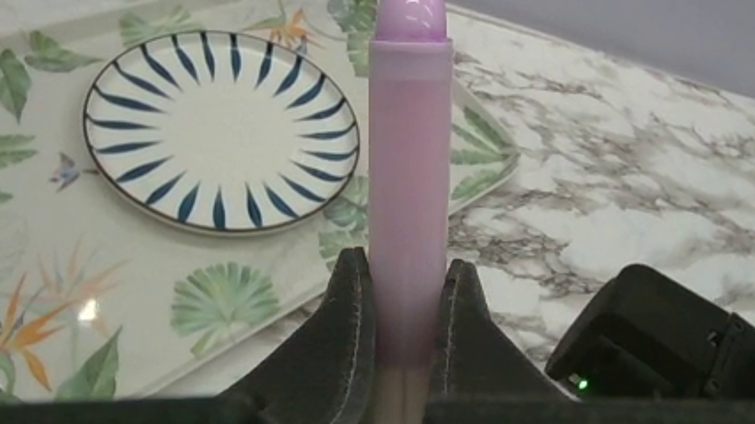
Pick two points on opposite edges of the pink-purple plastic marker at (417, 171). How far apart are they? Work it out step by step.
Real size: about 1.4 cm
Edge pixels: (369, 171), (449, 171)
Size in pixels = 449 - 369 = 80 px
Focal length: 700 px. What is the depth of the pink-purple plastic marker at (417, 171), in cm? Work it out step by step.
Distance from the camera = focal length * real size / size in pixels = 700 * 1.4 / 80 = 12.2 cm
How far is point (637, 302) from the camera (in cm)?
29.7
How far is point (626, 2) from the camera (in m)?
0.777
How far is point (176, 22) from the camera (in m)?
0.604
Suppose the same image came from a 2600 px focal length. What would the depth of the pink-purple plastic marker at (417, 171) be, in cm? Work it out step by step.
Distance from the camera = focal length * real size / size in pixels = 2600 * 1.4 / 80 = 45.5 cm
